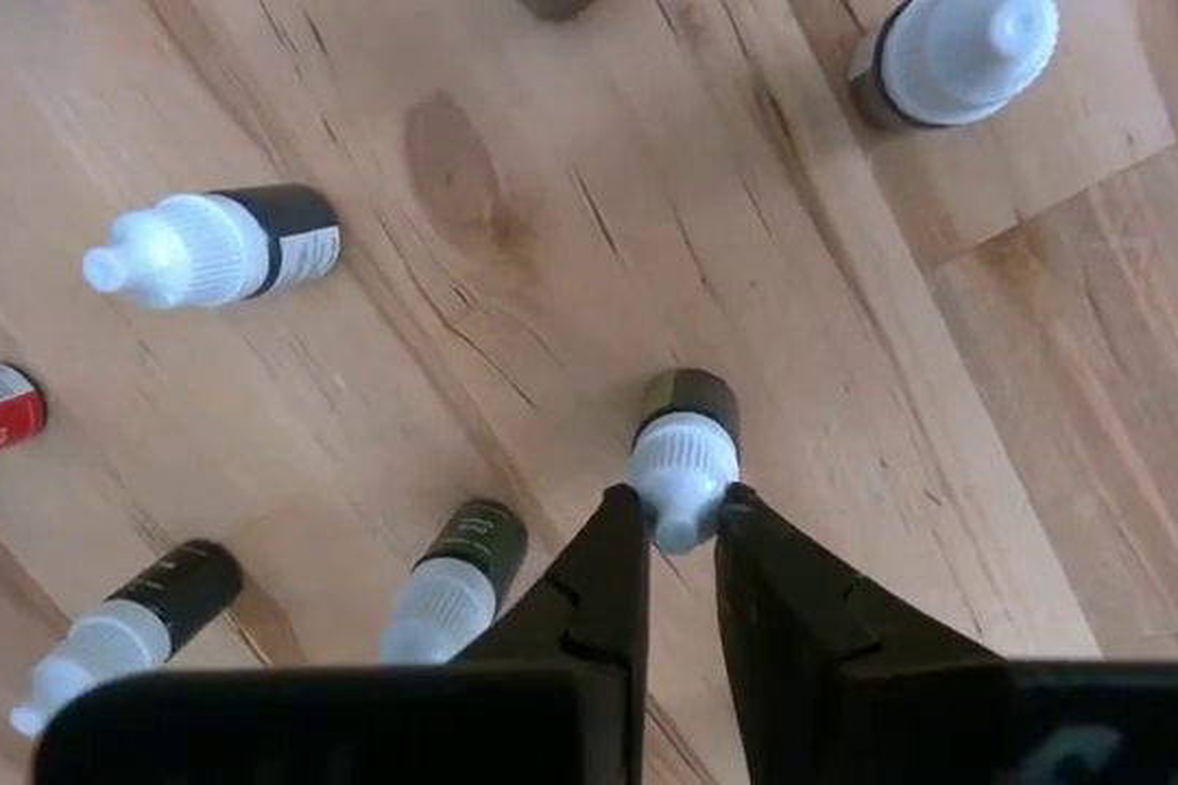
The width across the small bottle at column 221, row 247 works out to 1.8 centimetres.
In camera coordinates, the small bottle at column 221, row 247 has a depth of 10.8 centimetres.
